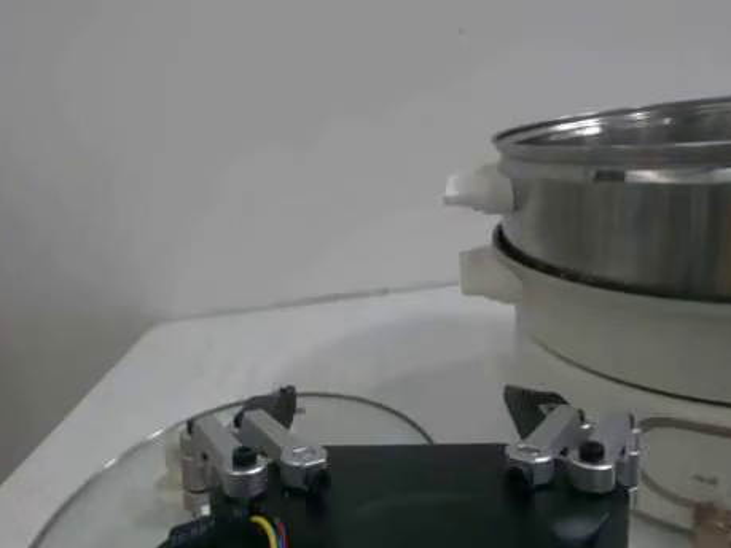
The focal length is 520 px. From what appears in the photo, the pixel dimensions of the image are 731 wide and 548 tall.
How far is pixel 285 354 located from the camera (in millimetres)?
592

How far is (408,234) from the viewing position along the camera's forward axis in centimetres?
71.5

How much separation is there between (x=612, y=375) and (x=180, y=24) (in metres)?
0.615

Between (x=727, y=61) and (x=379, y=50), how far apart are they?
1.438 ft

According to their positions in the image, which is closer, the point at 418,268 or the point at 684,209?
the point at 684,209

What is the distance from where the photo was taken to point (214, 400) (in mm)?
515

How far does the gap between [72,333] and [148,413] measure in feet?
1.106

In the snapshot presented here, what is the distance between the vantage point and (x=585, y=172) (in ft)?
0.866

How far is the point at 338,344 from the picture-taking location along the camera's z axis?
0.601m

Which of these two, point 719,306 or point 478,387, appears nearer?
point 719,306

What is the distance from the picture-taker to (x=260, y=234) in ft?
2.347

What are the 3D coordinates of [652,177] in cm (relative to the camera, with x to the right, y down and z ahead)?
(13.2, -4.4, 23.7)

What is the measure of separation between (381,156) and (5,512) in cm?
52.8

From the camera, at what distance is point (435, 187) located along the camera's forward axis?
0.695 m

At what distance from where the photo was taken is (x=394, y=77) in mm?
652

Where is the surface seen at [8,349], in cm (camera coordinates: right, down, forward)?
(-52.4, 11.1, 77.1)

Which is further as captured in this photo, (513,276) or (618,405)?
(513,276)

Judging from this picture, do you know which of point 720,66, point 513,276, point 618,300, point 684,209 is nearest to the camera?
point 684,209

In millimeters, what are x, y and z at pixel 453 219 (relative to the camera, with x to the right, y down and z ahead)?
(119, -74, 708)

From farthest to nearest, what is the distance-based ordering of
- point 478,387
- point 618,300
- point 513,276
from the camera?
point 478,387 → point 513,276 → point 618,300

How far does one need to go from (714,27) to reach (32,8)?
2.730 ft

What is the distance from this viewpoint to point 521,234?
332 millimetres

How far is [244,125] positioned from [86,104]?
199mm
